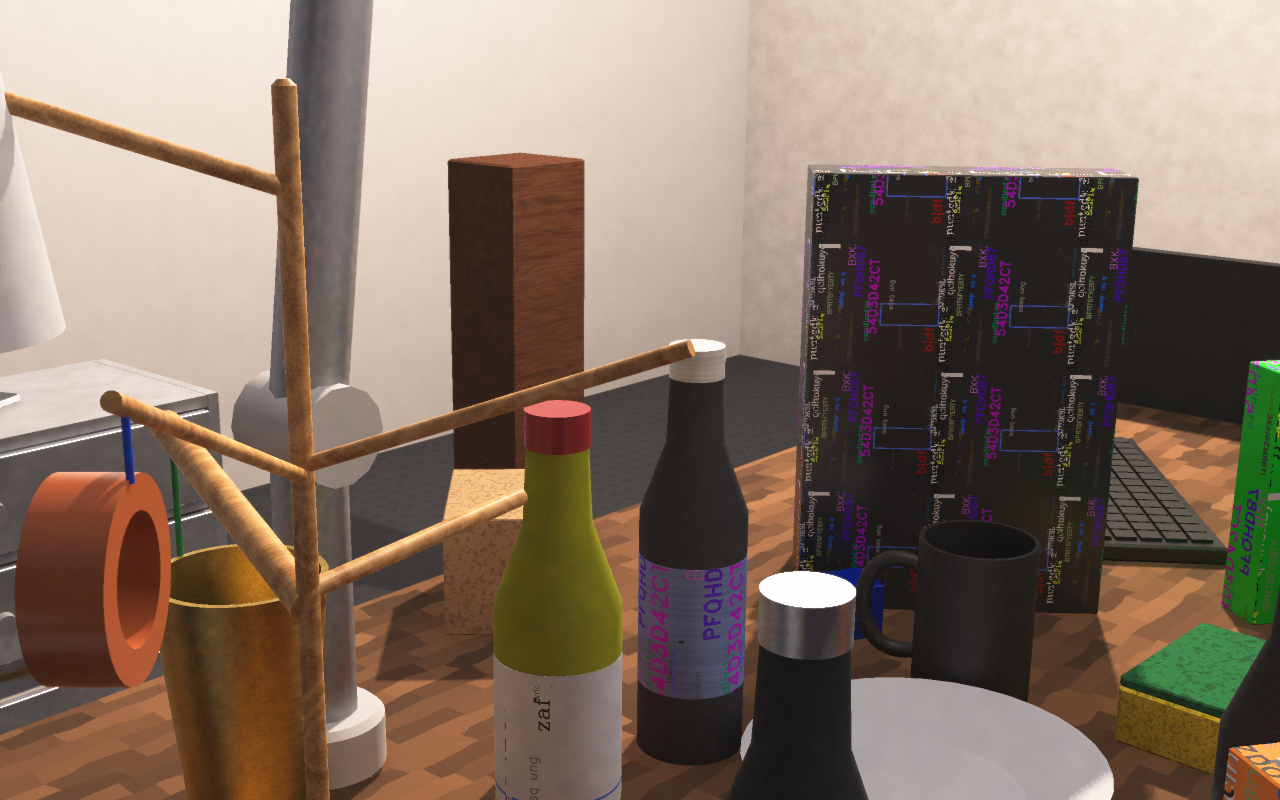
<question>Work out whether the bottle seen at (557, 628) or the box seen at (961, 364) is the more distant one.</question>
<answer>the box</answer>
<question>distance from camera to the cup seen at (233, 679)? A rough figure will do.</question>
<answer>595 mm</answer>
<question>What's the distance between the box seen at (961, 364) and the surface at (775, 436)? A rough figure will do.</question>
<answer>3118 mm</answer>
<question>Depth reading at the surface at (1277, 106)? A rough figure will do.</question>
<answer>3802 mm</answer>
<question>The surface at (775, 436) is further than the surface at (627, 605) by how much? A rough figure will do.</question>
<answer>3063 mm</answer>
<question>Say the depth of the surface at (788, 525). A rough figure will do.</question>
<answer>1216 mm</answer>
